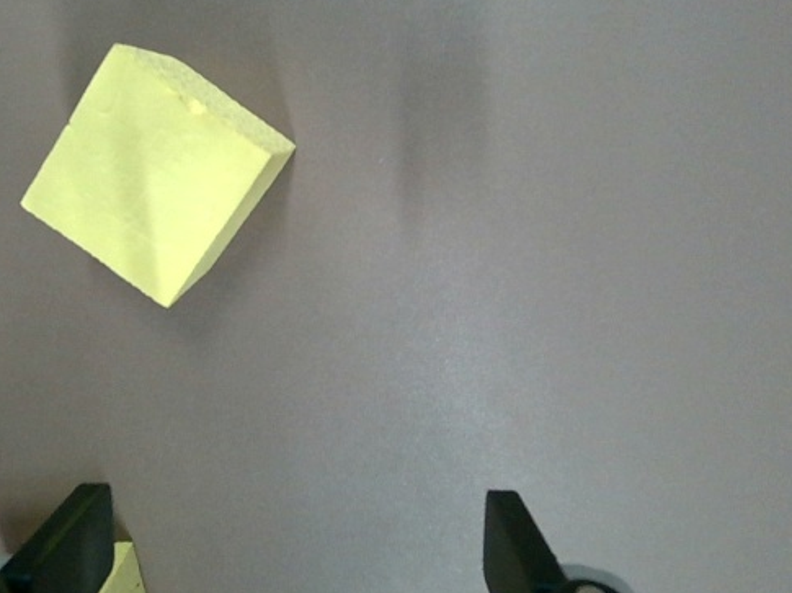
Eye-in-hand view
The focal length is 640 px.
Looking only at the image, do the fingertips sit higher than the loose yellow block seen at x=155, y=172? No
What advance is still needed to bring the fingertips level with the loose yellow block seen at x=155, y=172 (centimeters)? 4.6 cm
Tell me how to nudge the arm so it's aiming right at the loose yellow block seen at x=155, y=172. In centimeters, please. Left 4.8 cm, then up 9.4 cm
